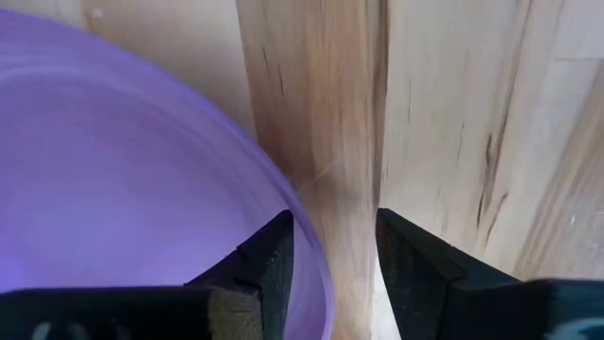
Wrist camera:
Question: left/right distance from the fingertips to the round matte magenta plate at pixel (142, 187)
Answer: Roughly 8.0 cm to the left for the round matte magenta plate at pixel (142, 187).

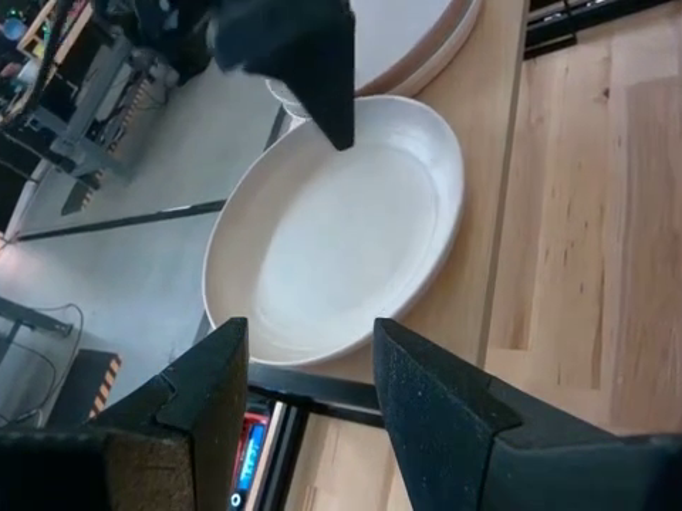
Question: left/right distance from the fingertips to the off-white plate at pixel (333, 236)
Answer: Roughly 3.0 cm to the right for the off-white plate at pixel (333, 236).

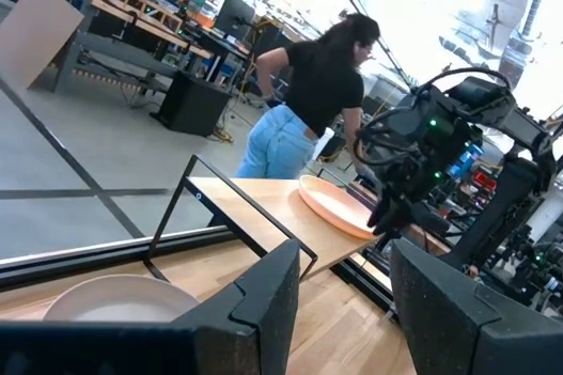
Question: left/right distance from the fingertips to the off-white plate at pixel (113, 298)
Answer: Roughly 25.0 cm to the left for the off-white plate at pixel (113, 298).

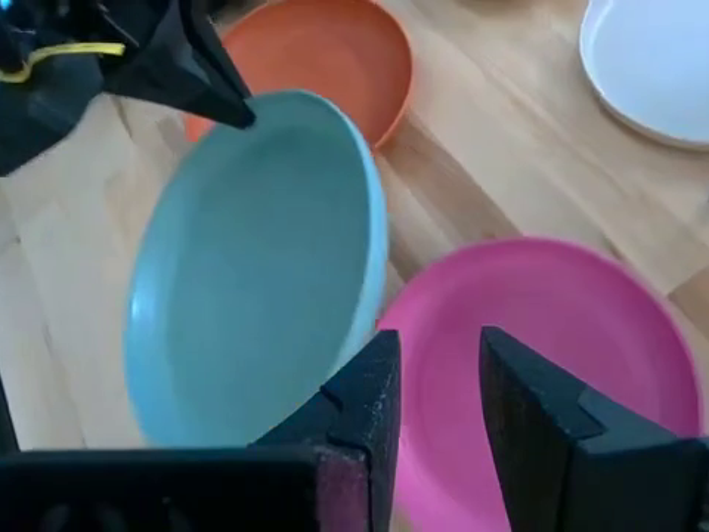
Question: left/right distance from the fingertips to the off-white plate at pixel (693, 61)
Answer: Roughly 21.7 cm to the right for the off-white plate at pixel (693, 61).

